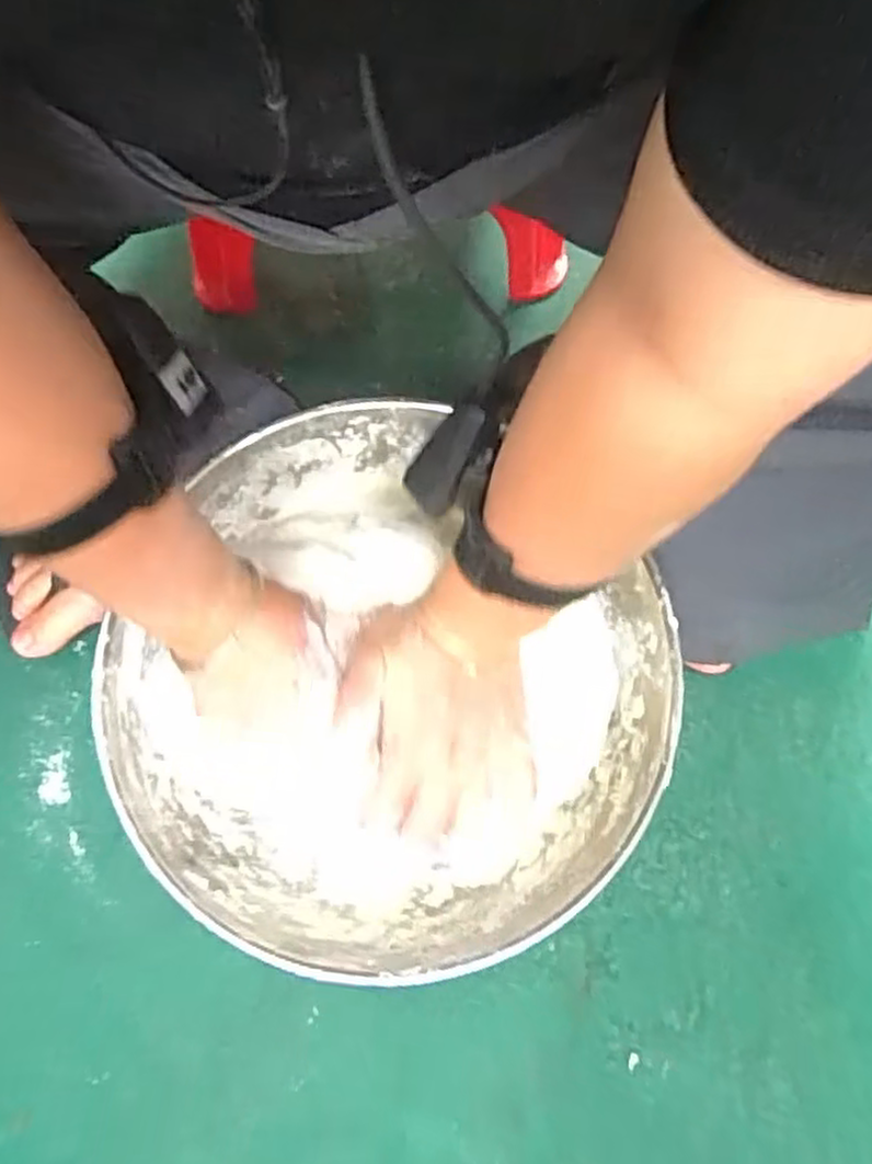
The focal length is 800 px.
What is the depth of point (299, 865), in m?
0.415
